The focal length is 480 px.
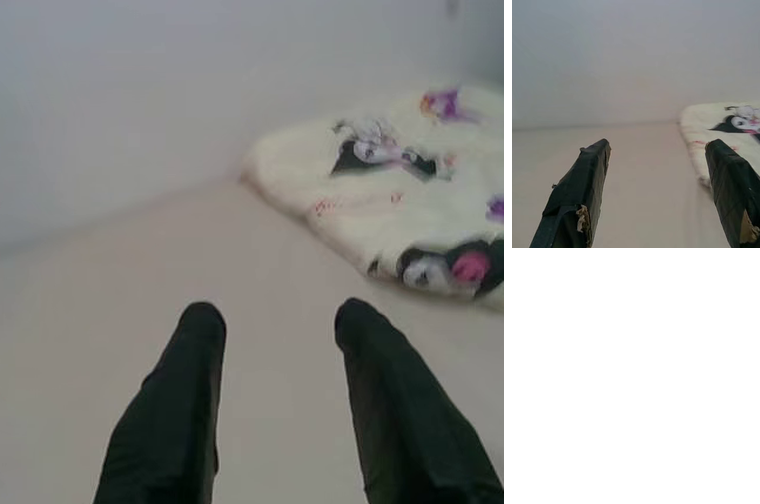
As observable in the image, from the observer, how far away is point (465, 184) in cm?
79.6

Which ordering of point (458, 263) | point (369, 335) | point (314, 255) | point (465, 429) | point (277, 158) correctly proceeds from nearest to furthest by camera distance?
point (465, 429)
point (369, 335)
point (458, 263)
point (314, 255)
point (277, 158)

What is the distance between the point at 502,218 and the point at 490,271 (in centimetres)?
16.4

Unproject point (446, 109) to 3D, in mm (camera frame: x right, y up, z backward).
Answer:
(400, 294, -993)

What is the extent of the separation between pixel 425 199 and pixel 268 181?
27.2 centimetres

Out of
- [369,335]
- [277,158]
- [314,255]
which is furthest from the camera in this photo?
[277,158]

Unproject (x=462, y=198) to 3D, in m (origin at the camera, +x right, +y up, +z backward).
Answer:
(0.333, 0.086, -0.764)

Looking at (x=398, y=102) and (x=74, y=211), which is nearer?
(x=74, y=211)

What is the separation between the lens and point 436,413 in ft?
0.226

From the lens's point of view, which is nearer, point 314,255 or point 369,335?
point 369,335

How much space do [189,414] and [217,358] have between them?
0.021 metres

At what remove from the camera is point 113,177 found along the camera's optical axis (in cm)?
86.8

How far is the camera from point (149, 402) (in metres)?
0.071

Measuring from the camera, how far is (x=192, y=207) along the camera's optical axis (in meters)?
0.900

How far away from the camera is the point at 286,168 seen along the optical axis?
2.859ft

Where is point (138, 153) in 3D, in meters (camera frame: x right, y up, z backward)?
(-0.207, 0.179, -0.865)

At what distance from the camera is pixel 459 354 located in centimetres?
58.3

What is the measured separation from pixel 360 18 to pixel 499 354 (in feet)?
2.224

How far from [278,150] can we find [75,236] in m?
0.405

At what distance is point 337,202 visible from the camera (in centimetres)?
78.3

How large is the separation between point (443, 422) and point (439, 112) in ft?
3.407

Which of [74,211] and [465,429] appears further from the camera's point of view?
[74,211]

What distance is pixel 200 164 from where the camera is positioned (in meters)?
0.932
